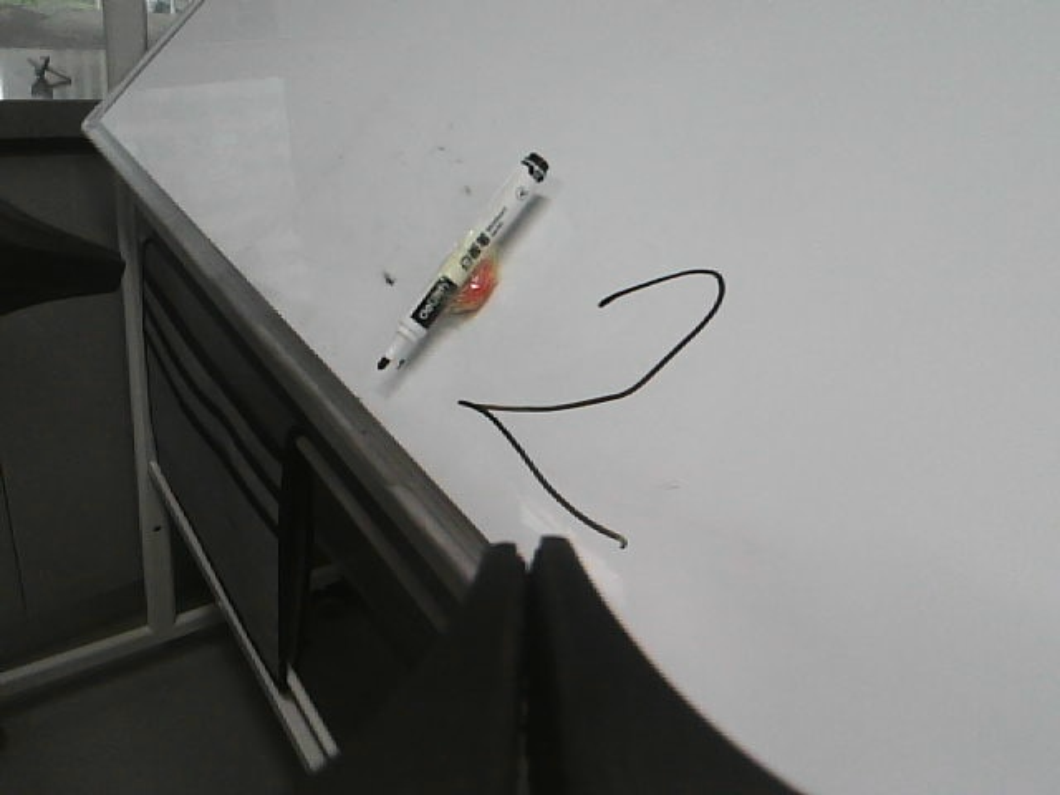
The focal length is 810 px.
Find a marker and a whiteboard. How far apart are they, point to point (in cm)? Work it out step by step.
Marker: pixel (509, 202), depth ≈ 41.3 cm
Whiteboard: pixel (825, 484), depth ≈ 29.6 cm
Gap across the image ≈ 17.5 cm
Depth gap = 41.3 − 29.6 = 11.7 cm
Distance = √(gap across the image² + depth gap²) = √(17.5² + 11.7²) = 21.1 cm
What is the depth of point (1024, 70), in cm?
32.7
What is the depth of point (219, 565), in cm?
86.4
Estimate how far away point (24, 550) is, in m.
1.124
